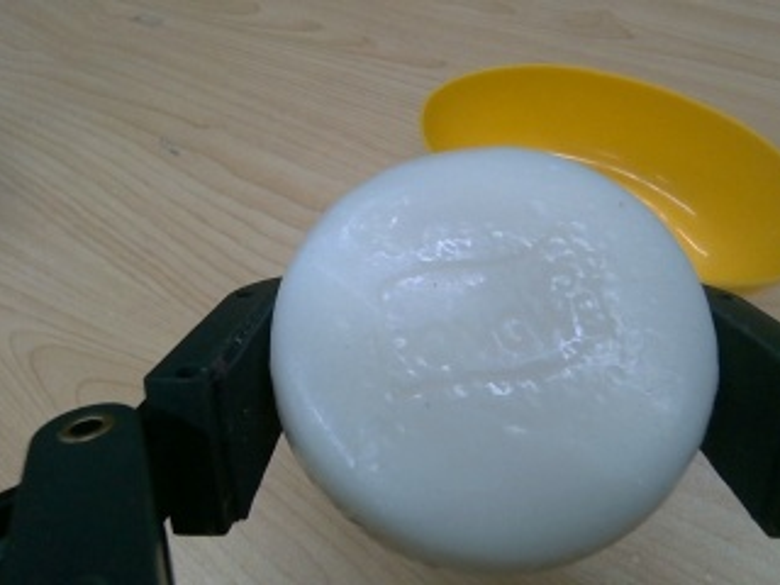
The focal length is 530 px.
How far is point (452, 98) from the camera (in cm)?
18.9
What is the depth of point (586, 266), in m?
0.075
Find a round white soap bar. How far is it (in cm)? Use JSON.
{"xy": [493, 364], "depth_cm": 7.1}
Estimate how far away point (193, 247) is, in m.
0.231
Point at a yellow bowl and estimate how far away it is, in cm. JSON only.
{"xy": [725, 188], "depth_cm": 17.5}
